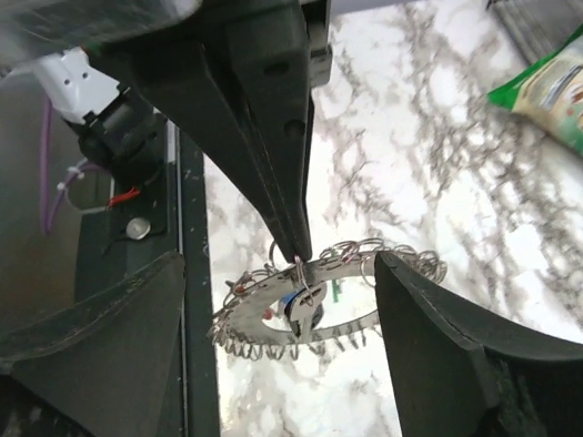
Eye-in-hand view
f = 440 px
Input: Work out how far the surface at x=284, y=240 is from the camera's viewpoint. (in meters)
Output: The camera is 0.195 m from the surface at x=284, y=240.
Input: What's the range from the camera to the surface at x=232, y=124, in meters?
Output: 0.142 m.
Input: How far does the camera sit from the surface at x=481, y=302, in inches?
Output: Somewhere near 18.2 in.
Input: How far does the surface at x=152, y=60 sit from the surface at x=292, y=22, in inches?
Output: Best guess: 1.5 in.
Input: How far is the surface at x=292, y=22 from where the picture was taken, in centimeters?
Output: Roughly 11.4 cm from the viewpoint.
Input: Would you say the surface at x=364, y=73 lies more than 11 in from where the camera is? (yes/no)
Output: yes
